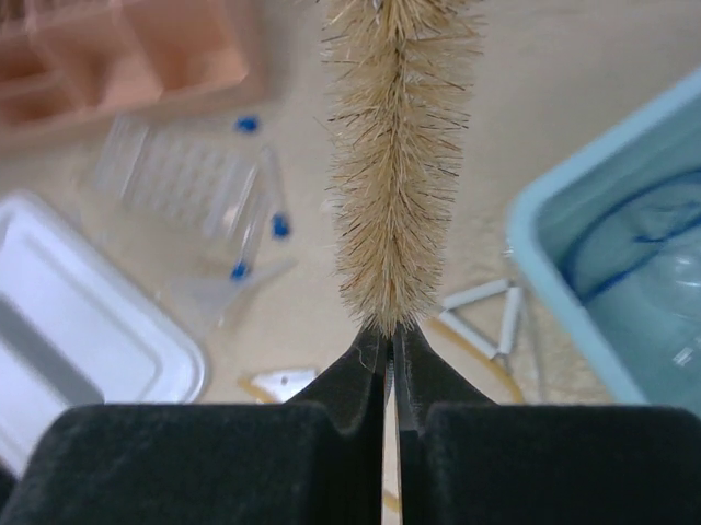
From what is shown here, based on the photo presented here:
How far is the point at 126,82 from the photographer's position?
0.467m

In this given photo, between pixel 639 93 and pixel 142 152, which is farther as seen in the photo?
pixel 142 152

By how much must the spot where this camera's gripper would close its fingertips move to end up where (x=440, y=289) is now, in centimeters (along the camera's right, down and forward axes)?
(6.4, 0.5, 25.0)

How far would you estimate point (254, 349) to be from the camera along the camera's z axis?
441 mm

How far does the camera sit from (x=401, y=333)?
117mm

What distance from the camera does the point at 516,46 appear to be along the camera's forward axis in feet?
1.299

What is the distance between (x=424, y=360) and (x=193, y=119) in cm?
44.1

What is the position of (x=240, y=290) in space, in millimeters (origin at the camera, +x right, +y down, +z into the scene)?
(-100, 26, 449)

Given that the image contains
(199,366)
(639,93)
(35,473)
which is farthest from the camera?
(199,366)

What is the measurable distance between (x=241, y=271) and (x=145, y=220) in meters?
0.117

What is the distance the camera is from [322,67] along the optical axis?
0.444m

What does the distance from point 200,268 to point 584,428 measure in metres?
0.457

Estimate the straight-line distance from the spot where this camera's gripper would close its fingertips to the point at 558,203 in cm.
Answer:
16.6

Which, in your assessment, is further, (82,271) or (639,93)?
(82,271)

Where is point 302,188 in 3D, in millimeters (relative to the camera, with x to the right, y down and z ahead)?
(-42, -67, 440)

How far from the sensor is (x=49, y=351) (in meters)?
0.485

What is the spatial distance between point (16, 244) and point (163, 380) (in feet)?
0.709

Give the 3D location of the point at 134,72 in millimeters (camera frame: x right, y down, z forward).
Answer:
(-201, -177, 465)

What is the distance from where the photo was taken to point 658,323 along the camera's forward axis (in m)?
0.346

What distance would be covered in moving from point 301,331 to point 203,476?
0.401 m

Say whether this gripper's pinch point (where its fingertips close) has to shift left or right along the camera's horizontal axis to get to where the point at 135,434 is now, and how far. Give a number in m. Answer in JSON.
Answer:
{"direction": "left", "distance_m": 0.028}

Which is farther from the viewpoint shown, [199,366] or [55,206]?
[55,206]

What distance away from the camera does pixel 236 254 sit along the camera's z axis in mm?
453

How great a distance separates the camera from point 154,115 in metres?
0.466

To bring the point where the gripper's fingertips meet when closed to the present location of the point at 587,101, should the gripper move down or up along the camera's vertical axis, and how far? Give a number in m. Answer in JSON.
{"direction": "up", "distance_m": 0.151}

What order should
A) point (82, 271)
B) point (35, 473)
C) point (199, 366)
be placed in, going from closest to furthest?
1. point (35, 473)
2. point (199, 366)
3. point (82, 271)

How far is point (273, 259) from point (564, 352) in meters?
0.264
